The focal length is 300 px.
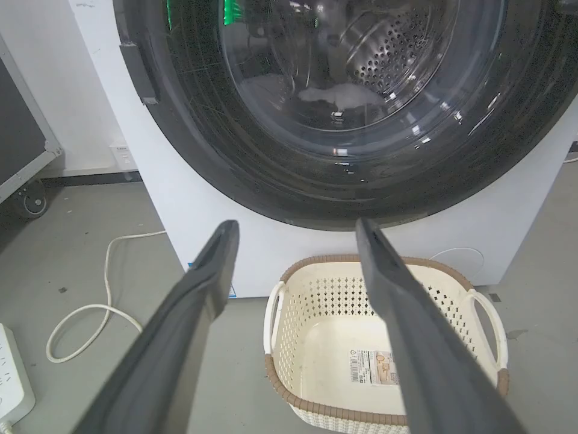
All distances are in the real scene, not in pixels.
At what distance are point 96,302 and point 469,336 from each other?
761 millimetres

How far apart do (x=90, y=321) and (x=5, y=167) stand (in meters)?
0.564

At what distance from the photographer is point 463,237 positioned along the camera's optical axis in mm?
485

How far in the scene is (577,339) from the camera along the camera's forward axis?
492mm

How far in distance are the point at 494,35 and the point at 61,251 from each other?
1.086 m

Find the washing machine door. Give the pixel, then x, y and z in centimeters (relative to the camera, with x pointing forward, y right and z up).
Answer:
(351,180), at (39.2, 8.5, 4.9)

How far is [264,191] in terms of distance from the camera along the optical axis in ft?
1.305

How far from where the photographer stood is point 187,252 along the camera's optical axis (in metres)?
0.530

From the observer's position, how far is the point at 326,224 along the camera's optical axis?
42.5cm

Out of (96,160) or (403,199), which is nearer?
(403,199)

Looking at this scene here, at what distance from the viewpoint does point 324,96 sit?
385mm

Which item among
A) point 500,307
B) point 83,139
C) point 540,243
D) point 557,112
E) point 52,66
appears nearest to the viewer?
point 557,112

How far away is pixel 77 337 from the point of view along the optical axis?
62.6 cm

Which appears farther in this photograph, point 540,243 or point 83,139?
point 83,139

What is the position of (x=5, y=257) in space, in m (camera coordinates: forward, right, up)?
(0.870, -0.836, -0.118)

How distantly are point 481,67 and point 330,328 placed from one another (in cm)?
48.2

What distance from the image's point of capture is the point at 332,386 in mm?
488

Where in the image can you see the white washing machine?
(201,241)

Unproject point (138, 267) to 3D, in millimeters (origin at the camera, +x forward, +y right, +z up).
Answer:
(765, -381, -128)
